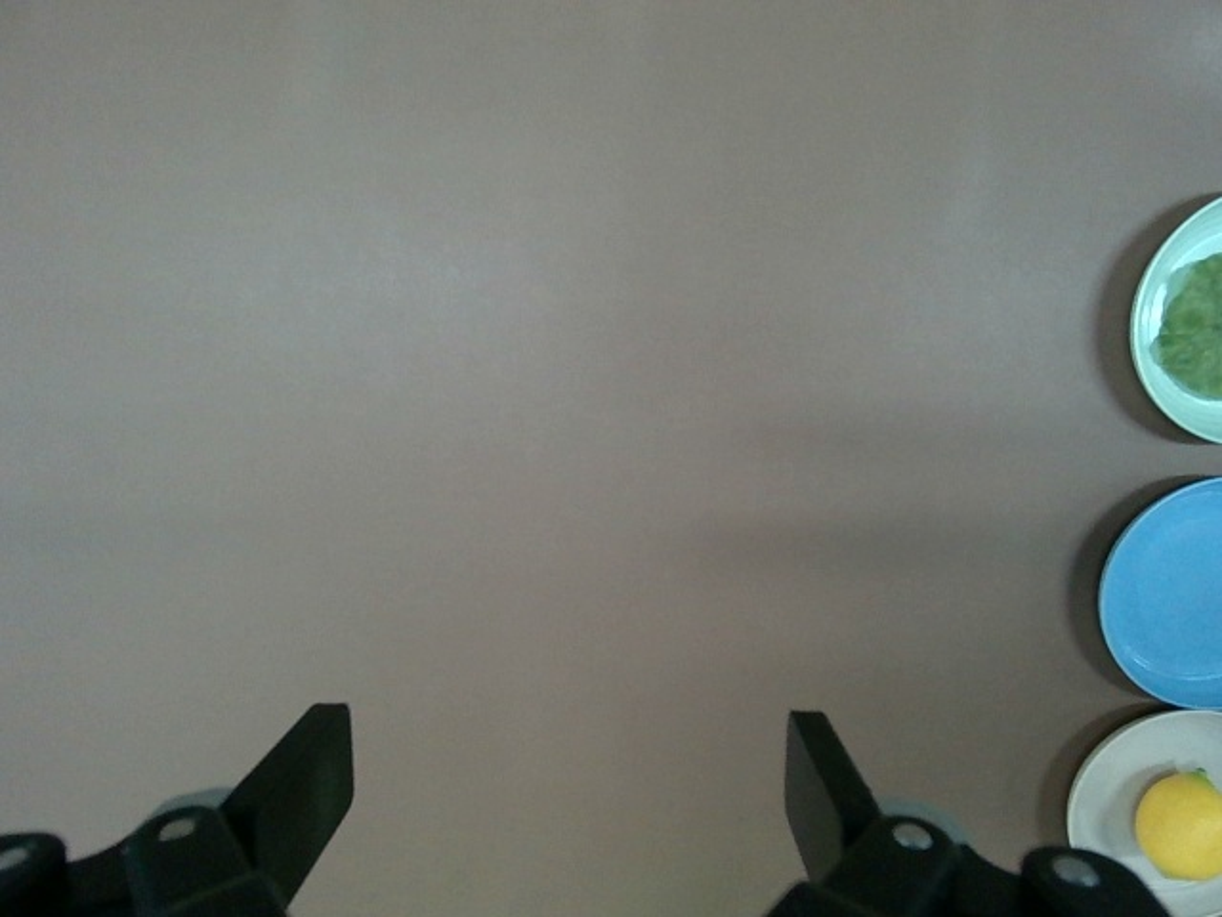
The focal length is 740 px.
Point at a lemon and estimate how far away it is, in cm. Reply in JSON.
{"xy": [1179, 822], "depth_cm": 60.8}
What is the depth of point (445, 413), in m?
0.611
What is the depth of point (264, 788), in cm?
11.8
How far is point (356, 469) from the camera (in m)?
0.618
